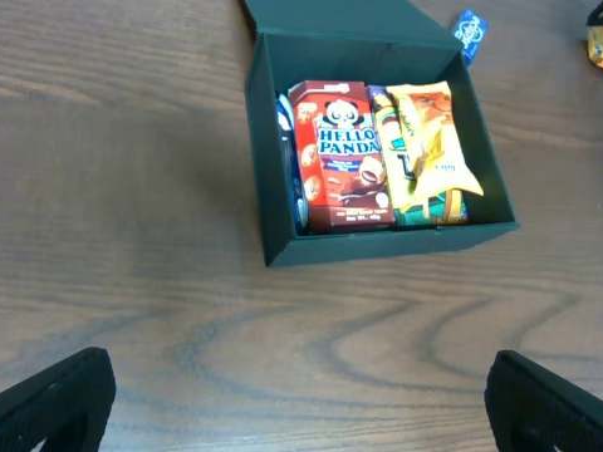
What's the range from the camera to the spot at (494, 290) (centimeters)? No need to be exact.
41 cm.

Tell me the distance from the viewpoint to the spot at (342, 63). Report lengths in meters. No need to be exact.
0.38 m.

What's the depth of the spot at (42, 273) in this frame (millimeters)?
303 mm.

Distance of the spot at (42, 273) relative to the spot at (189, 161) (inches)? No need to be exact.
6 in.

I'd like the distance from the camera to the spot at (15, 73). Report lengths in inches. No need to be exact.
14 in.

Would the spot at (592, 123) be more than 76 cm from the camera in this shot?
No.

